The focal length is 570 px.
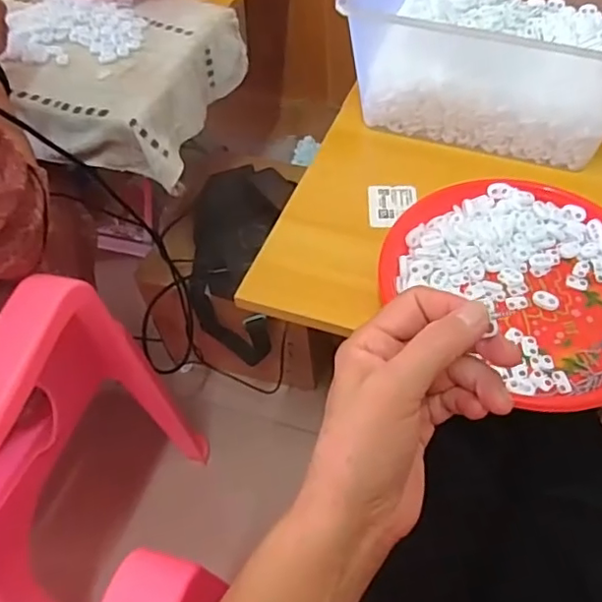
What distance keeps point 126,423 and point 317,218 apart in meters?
0.619

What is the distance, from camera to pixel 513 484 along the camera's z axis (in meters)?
0.447

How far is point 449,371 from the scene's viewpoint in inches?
11.42

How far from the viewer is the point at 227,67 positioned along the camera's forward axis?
0.807m

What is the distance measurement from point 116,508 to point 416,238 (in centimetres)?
72.8

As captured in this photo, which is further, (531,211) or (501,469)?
(531,211)

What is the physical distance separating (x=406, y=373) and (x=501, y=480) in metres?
0.257

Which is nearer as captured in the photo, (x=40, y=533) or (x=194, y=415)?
(x=40, y=533)

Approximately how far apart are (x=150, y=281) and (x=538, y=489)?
0.595 metres

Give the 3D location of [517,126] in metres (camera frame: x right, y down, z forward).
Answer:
(0.223, -0.180, 0.564)

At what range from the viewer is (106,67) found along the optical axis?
0.722m

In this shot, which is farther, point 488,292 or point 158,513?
point 158,513

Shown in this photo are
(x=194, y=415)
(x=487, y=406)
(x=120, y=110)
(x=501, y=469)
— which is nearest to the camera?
(x=487, y=406)

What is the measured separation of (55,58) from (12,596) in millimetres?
613

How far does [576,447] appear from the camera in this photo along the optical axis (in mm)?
463

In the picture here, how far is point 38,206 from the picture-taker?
1.693 ft

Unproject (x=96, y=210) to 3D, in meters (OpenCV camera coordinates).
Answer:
(-0.399, -0.180, 1.184)

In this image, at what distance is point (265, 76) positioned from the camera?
1.215m

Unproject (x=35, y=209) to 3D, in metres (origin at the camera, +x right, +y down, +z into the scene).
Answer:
(-0.222, -0.079, 0.513)

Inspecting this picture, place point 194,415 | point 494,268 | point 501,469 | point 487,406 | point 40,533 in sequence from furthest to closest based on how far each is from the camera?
point 194,415, point 40,533, point 494,268, point 501,469, point 487,406

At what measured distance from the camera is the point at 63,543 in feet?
2.976

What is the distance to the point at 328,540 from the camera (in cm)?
24.8

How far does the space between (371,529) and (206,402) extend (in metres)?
0.771
